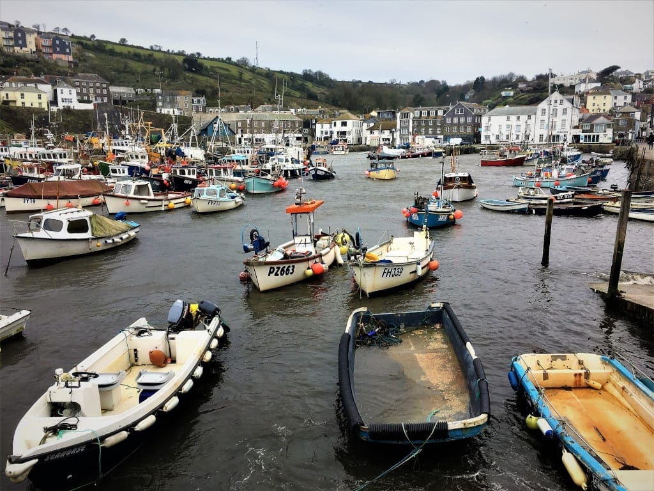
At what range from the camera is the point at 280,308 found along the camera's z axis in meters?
15.6

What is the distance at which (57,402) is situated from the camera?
25.5ft

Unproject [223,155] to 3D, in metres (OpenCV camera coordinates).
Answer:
(-16.20, -14.09, 72.25)

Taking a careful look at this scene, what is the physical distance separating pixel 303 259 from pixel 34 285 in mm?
11112

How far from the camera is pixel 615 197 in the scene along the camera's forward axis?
3422cm

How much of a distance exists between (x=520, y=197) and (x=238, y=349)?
98.7 ft

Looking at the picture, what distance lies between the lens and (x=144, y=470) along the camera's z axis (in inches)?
323

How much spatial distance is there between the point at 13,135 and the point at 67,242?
67.4 meters

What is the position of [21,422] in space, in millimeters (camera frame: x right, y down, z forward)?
(-4870, 2824, 7332)

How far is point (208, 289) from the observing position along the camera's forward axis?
57.9ft

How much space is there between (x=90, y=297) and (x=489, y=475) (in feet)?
48.8

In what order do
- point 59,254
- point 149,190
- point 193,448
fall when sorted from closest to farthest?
point 193,448 < point 59,254 < point 149,190

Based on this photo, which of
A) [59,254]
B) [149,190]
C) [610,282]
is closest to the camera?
[610,282]

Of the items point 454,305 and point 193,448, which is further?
point 454,305

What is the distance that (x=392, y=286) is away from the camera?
16.9 metres

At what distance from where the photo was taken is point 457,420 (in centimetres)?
863

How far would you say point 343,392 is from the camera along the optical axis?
8664mm

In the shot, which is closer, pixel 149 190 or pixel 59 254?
pixel 59 254

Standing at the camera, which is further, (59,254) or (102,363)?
(59,254)

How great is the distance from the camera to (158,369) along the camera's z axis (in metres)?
10.3

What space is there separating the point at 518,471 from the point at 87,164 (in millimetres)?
54864

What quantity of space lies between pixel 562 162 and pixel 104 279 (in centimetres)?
5965

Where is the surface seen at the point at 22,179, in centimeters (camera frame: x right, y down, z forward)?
(-2809, -603, 4238)
